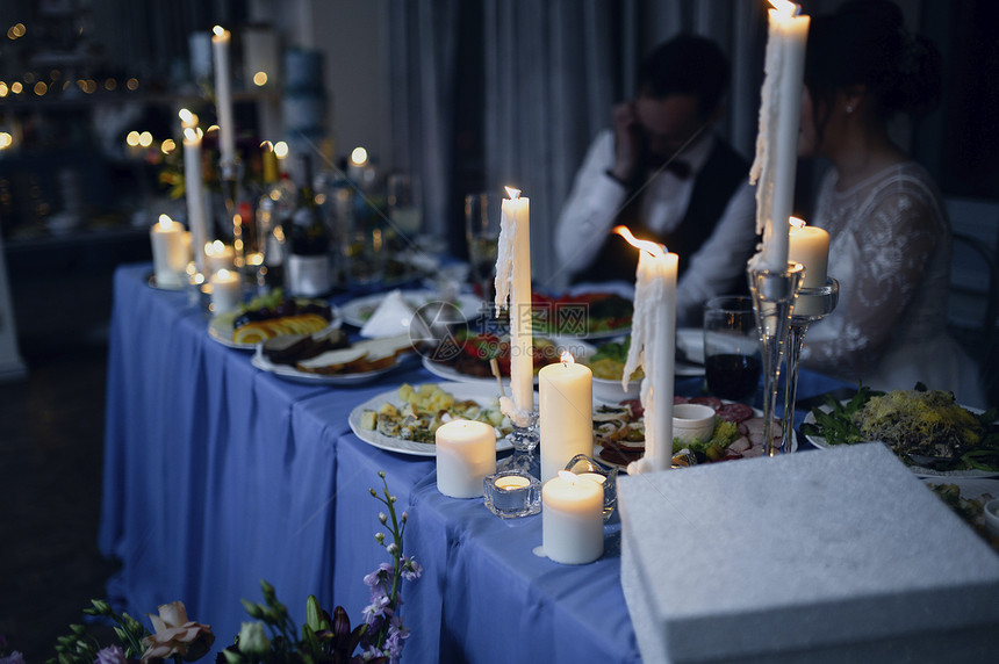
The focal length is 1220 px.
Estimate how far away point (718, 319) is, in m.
1.331
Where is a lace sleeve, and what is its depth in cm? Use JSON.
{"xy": [879, 280], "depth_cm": 182.7}
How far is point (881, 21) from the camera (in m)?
1.957
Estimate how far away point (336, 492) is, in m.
1.391
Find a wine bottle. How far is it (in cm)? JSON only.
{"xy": [308, 242], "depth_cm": 199.1}
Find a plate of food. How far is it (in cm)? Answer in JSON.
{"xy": [696, 452], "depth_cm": 122.6}
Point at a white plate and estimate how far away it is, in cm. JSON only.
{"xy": [461, 377], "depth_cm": 150.7}
